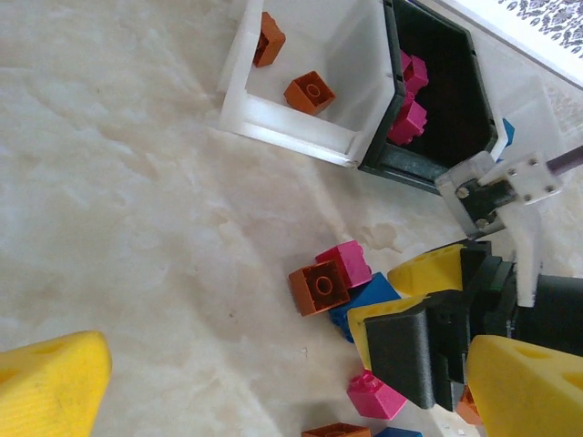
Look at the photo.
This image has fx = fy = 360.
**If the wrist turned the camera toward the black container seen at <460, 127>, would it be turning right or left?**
right

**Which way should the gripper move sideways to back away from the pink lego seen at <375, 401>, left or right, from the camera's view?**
left

